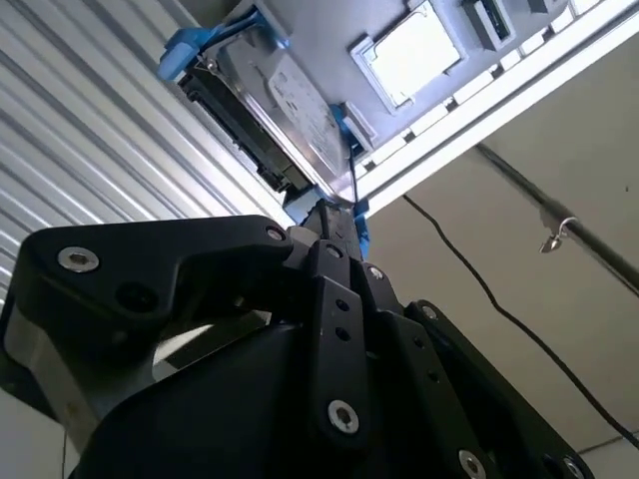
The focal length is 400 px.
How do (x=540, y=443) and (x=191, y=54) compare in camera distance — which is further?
(x=191, y=54)

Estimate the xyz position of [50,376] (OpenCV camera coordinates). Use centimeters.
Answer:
(-4.7, 2.4, 6.8)

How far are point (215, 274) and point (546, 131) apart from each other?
4.246 ft

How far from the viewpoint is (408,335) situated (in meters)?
0.094

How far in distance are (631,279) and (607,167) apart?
103.1 centimetres

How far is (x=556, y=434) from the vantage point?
0.087 m

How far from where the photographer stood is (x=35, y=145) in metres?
0.329

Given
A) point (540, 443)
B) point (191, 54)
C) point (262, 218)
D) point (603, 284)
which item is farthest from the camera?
point (603, 284)

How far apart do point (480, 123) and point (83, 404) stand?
32.5 cm

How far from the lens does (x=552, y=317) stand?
154.5 cm

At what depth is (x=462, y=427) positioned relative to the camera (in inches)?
2.90

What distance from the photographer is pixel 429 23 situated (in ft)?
0.876

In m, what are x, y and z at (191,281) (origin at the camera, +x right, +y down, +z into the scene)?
(-0.029, 0.010, 0.091)

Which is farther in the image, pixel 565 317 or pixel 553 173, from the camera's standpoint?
pixel 565 317

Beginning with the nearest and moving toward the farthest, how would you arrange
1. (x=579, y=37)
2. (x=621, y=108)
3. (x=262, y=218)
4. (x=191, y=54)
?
(x=262, y=218)
(x=191, y=54)
(x=579, y=37)
(x=621, y=108)

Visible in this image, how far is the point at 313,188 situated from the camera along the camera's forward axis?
178 millimetres

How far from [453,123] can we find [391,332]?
10.69 inches

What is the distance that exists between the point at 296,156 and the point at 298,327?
9.8 centimetres

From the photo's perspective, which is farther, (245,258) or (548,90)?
(548,90)

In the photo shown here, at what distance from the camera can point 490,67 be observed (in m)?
0.289

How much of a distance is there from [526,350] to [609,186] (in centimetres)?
77.9

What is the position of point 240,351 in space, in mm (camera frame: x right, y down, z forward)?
(-15, 23, 78)

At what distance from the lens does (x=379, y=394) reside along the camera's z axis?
0.086 m
